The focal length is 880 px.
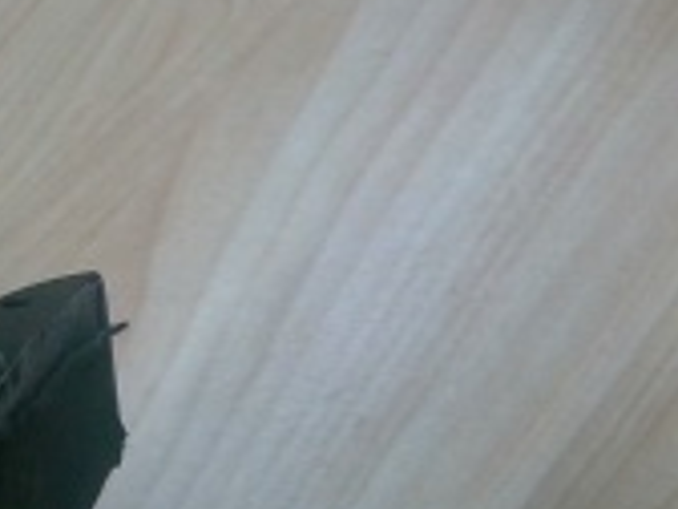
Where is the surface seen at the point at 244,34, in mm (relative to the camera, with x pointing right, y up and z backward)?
(-23, 54, -223)

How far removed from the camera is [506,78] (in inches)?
7.78

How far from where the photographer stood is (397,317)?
17.6 centimetres

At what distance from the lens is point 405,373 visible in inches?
6.67

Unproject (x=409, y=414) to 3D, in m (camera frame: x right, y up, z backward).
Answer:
(0.014, -0.031, -0.165)

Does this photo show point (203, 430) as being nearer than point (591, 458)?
No

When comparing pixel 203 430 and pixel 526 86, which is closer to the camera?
pixel 203 430

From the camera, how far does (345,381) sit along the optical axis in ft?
0.56

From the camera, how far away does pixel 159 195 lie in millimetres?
205

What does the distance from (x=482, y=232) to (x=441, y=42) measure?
52mm

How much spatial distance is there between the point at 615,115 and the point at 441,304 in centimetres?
5.6

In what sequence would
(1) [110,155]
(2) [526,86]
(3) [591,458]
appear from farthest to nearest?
(1) [110,155] → (2) [526,86] → (3) [591,458]

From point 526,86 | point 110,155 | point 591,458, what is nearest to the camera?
point 591,458

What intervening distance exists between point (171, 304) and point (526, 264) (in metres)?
0.08

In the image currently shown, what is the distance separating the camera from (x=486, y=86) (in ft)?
0.65

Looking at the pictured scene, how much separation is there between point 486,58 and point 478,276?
2.18 inches

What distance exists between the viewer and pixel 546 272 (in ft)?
0.56

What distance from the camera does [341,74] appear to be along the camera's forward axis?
21.0 centimetres

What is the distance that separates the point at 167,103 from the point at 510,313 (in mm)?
101

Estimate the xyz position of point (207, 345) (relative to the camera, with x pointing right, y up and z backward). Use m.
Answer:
(-0.027, -0.019, -0.183)

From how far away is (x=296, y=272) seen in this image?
18.6 cm

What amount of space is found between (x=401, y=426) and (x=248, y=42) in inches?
4.23

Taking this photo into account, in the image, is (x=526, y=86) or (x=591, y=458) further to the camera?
(x=526, y=86)
